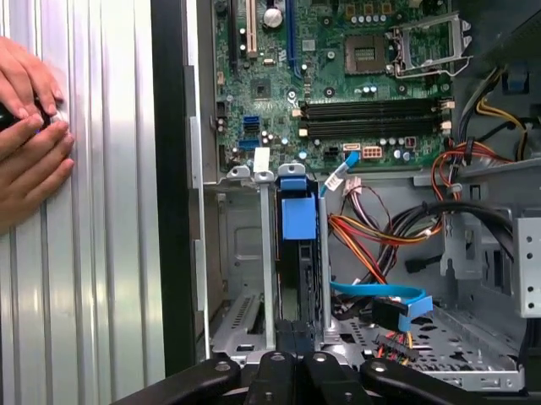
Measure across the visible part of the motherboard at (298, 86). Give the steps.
Actual size ≈ 24.4 cm
Edges: (216, 86), (450, 86)
Size in the image = 450 − 216 = 234 px
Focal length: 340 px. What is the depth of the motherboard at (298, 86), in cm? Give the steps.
Depth = focal length × actual size ÷ size in the image = 340 × 24.4 ÷ 234 = 35.5 cm
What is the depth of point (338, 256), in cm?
36.6
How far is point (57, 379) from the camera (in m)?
0.391
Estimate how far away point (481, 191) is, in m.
0.299
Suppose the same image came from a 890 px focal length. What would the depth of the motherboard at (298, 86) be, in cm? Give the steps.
Depth = focal length × actual size ÷ size in the image = 890 × 24.4 ÷ 234 = 92.8 cm
